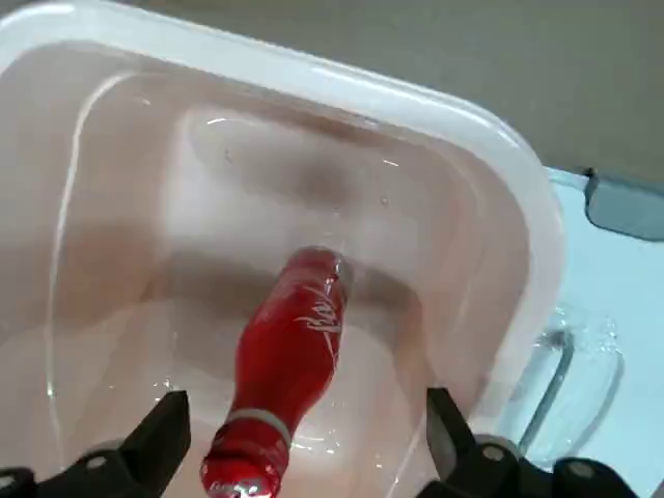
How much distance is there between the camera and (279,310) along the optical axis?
210 millimetres

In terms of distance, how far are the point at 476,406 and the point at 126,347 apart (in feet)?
0.847

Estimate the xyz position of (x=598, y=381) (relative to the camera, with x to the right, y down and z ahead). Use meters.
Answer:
(0.196, 0.097, 0.295)

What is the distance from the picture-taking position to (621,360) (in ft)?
0.945

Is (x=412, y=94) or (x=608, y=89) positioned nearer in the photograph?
(x=412, y=94)

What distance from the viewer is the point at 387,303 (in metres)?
0.301

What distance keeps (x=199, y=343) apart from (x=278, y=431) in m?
0.205

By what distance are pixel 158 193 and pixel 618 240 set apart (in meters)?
0.316

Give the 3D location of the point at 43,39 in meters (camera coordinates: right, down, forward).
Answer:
(-0.100, -0.073, 0.137)

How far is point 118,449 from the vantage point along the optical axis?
10.2cm

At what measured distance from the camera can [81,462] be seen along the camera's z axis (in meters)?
0.096

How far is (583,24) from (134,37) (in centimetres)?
24.6

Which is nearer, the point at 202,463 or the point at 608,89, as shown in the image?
the point at 202,463

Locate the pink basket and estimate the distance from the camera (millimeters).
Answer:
(311, 68), 132 millimeters

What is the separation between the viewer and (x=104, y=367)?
28.5cm

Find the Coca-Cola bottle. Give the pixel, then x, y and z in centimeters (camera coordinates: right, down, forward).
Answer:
[287, 342], at (-2.1, 4.3, 18.9)

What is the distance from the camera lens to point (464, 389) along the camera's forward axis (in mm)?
181

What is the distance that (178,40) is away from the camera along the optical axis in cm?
13.3

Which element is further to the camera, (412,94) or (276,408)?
(276,408)
